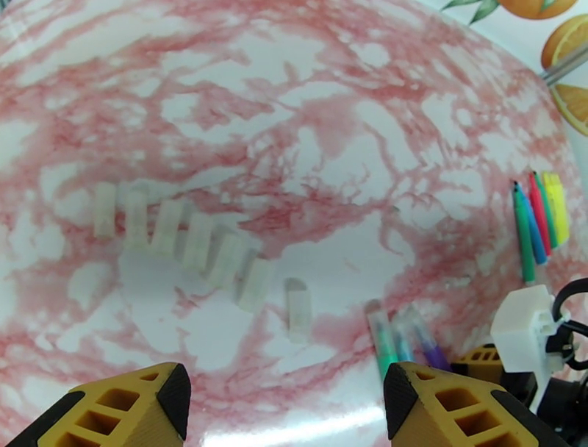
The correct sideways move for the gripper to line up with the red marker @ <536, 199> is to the right.
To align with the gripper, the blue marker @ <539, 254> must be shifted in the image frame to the left.
